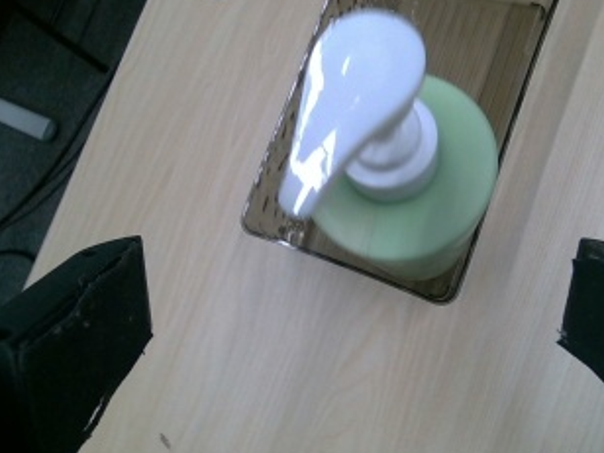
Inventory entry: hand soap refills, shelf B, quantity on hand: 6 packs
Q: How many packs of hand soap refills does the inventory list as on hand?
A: 6 packs
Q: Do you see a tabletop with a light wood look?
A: Yes, you do.
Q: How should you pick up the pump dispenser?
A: Grip it around the body and keep it upright, without pressing down on the pump.
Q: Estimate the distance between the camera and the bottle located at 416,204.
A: Roughly 16.0cm.
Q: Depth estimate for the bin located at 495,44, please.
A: The camera is 34.7cm from the bin located at 495,44.
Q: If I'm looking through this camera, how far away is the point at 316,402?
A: It's about 34.6cm away.
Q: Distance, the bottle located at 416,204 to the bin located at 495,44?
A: Roughly 26.3cm in a straight line.
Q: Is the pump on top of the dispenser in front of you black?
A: No, the pump is white.
